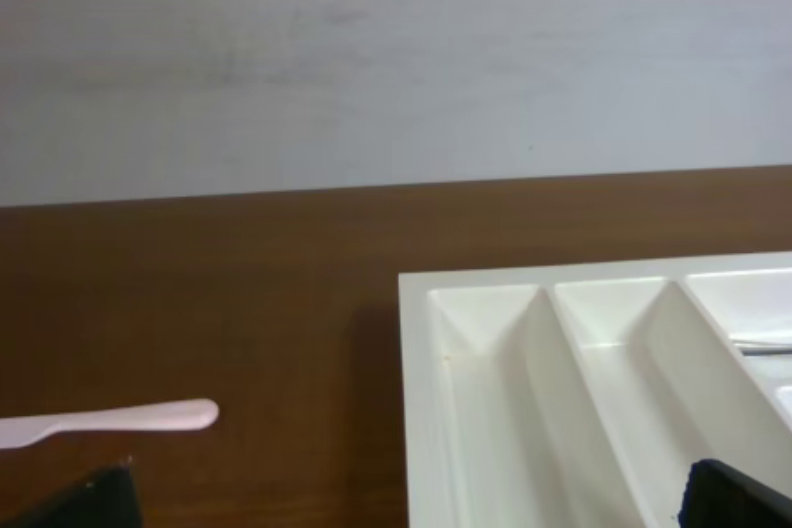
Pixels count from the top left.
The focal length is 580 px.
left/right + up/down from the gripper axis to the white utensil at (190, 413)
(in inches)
left: 5.3in; down: 5.7in

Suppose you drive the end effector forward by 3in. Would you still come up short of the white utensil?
yes

